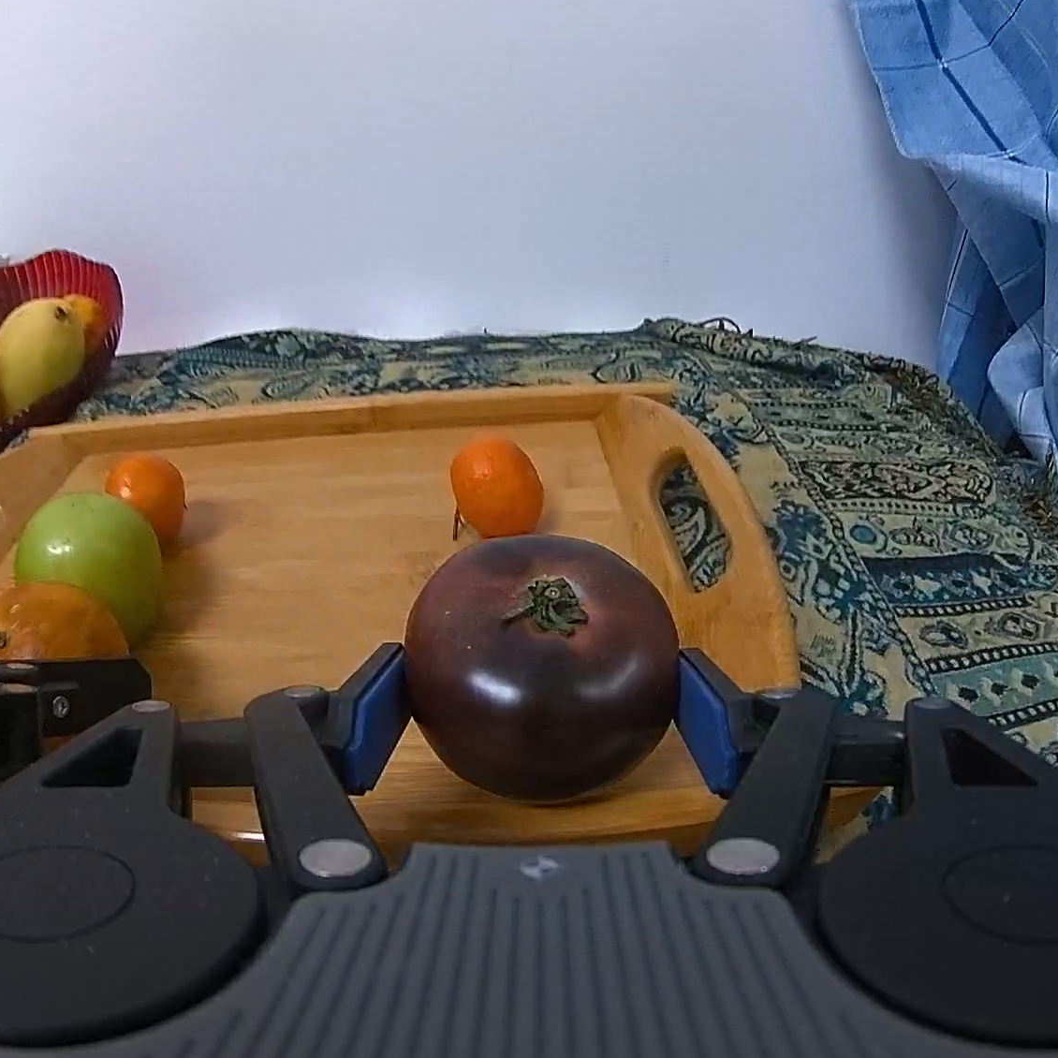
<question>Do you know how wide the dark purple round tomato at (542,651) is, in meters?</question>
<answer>0.052 meters</answer>
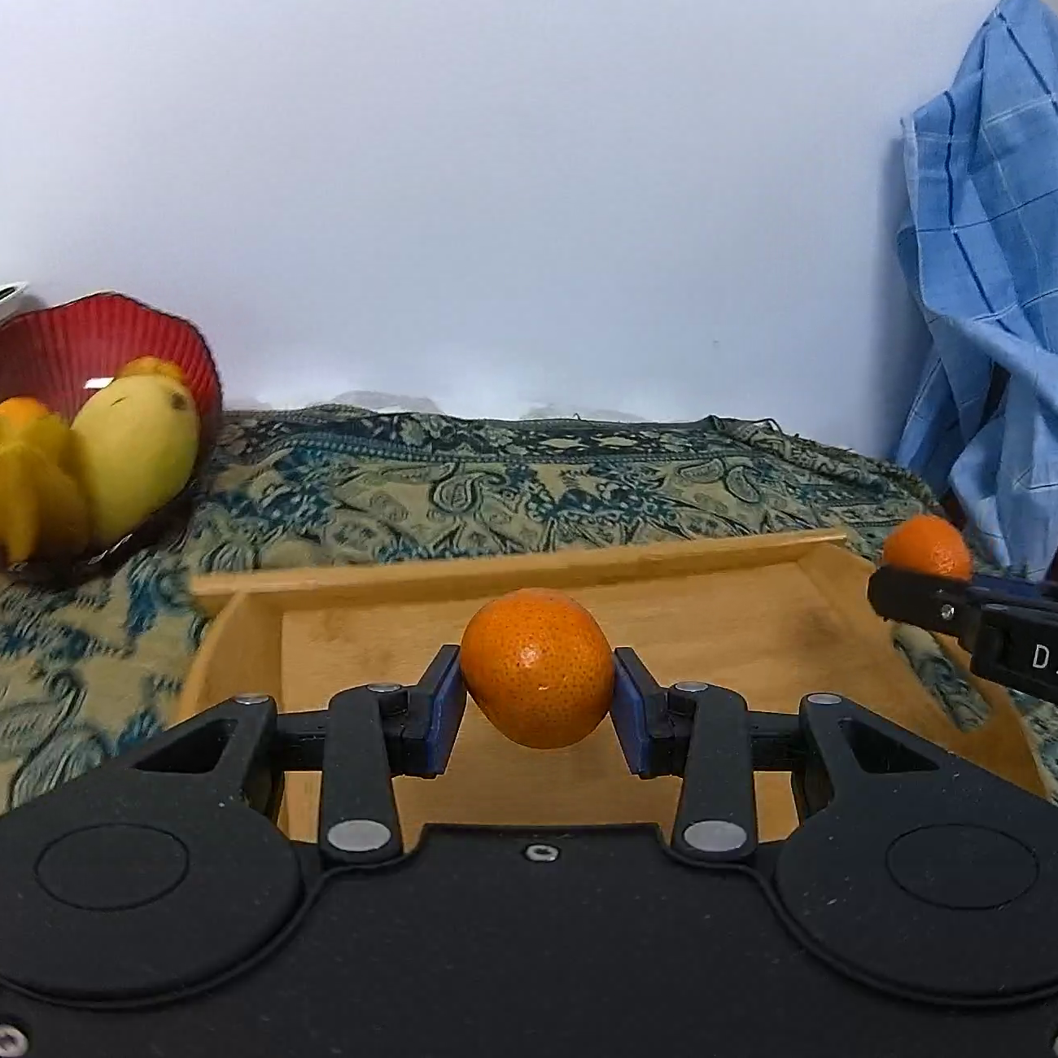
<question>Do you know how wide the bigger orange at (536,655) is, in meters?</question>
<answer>0.033 meters</answer>
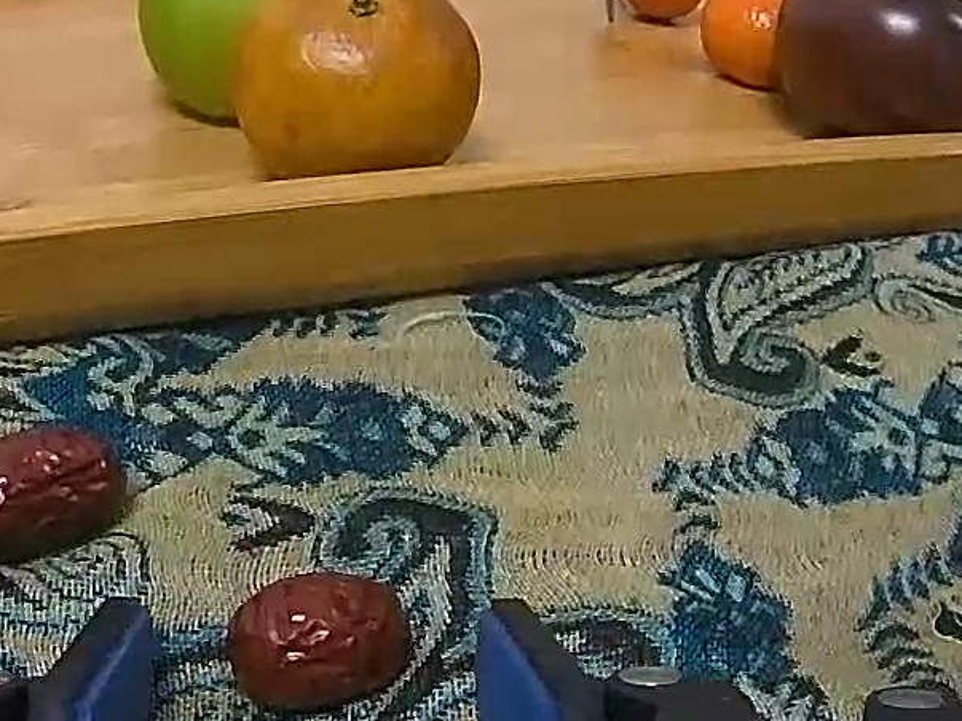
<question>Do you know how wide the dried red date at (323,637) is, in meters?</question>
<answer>0.027 meters</answer>
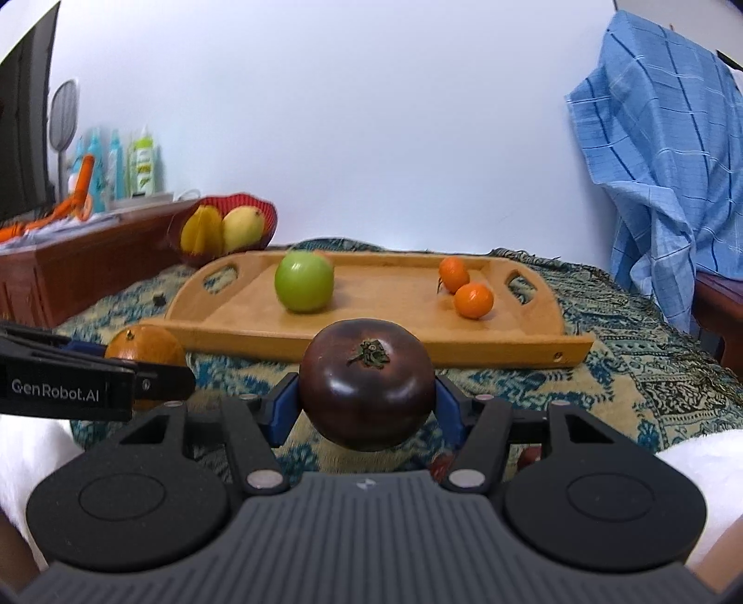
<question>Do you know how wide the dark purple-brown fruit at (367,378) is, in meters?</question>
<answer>0.052 meters</answer>
